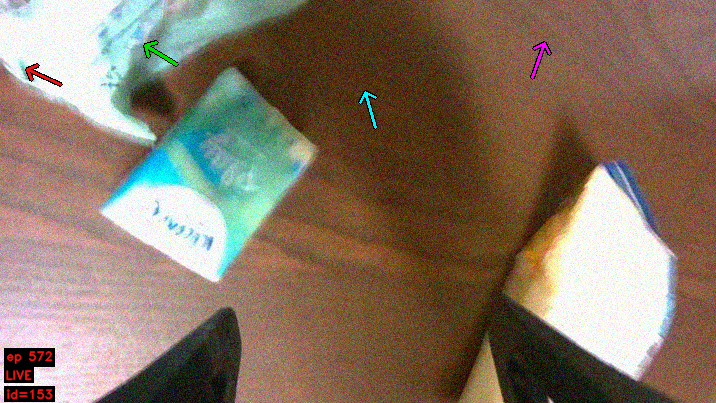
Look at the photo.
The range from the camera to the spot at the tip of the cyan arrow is 198 millimeters.
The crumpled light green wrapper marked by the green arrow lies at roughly 118 millimeters from the camera.
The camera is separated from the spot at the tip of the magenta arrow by 268 millimeters.
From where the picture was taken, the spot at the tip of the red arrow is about 111 millimeters away.
